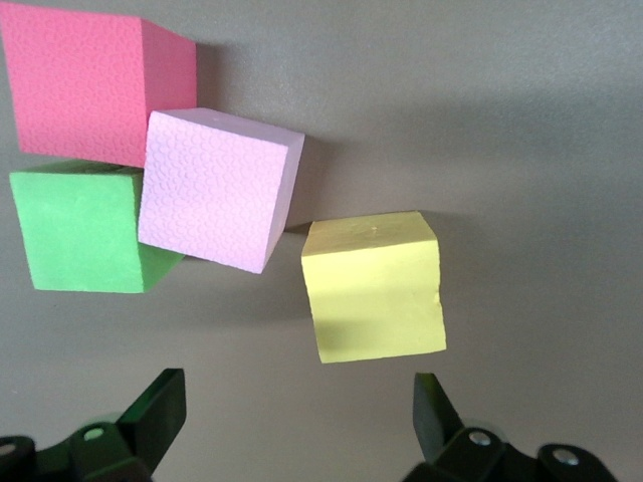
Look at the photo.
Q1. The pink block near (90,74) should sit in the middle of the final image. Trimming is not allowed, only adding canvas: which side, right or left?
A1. Left.

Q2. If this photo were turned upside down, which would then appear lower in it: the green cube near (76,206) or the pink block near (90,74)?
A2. The pink block.

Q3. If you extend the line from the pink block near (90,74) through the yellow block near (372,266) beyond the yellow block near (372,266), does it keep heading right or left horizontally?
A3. Right.

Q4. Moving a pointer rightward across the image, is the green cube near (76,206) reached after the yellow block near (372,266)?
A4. No.

